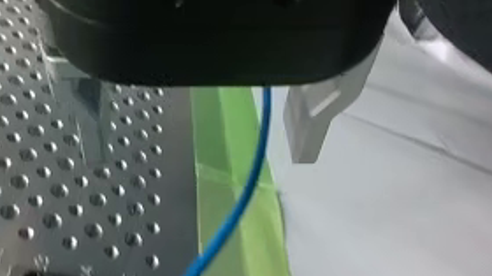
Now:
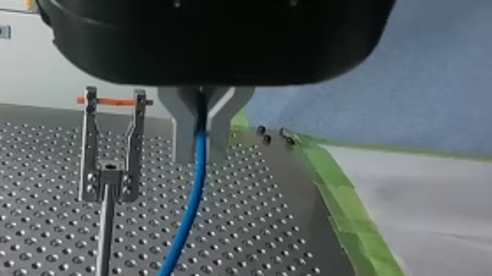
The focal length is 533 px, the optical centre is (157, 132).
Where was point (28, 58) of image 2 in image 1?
out of view
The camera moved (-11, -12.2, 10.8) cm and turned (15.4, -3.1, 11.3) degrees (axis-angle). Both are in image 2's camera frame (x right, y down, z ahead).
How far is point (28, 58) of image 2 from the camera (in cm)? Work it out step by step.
Same point in image 1: out of view, so can't triangulate
Depth ≈ 112.5 cm
